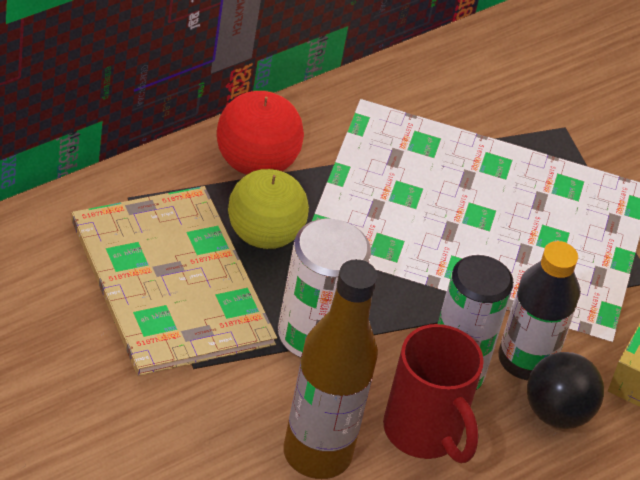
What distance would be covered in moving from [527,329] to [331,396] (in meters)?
0.227

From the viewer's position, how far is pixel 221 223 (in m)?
2.045

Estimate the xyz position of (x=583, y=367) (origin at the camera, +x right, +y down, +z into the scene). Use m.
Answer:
(0.227, 0.110, 1.917)

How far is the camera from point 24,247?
200.9cm

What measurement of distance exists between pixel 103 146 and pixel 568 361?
79.7cm

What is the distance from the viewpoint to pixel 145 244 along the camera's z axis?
2.015 m

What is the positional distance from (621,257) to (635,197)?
8.3cm

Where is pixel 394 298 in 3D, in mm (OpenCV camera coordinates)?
(68, 53, 2026)

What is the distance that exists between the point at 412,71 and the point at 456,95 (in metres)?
0.052

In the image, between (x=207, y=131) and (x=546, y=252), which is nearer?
(x=546, y=252)

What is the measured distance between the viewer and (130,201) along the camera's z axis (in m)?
2.047

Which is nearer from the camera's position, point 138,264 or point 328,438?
point 328,438

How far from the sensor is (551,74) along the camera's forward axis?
2.259m

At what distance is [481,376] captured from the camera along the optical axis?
76.85 inches

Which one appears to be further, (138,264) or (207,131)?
(207,131)

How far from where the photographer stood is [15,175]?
8.118ft

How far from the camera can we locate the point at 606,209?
2.139 metres
